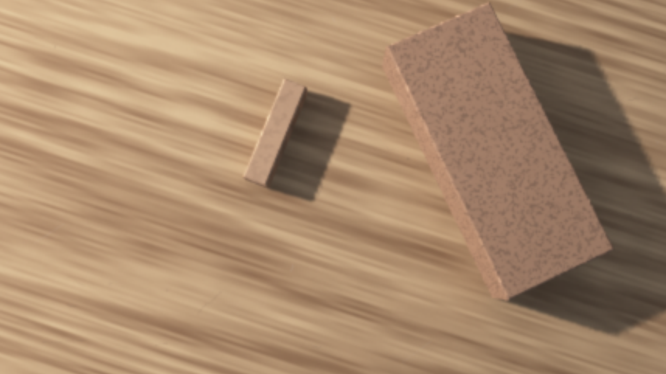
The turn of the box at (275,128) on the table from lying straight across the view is 69°.
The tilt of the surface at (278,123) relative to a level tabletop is 0°.
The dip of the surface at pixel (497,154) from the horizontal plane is 0°.
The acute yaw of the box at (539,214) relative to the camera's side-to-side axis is 66°.
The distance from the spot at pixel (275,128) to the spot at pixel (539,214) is 12.5 centimetres.
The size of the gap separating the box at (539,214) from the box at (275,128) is 3.9 centimetres.
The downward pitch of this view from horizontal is 82°.
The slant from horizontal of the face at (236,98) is 0°.
